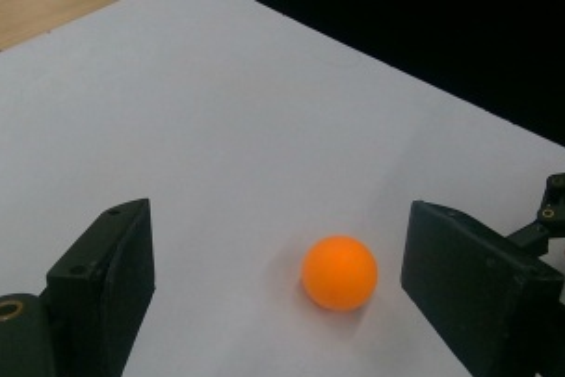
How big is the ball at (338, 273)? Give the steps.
Real span ≈ 3.8 cm
Edge pixels: (338, 236), (338, 311)
Apparent span = 311 − 236 = 75 px
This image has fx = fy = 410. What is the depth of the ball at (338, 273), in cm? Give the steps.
Depth = focal length × real span / apparent span = 410 × 3.8 / 75 = 20.8 cm
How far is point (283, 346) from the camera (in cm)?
21.0
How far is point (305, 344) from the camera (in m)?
0.213
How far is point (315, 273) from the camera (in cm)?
20.8
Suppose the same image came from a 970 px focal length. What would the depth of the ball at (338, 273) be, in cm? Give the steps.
Depth = focal length × real span / apparent span = 970 × 3.8 / 75 = 49.1 cm
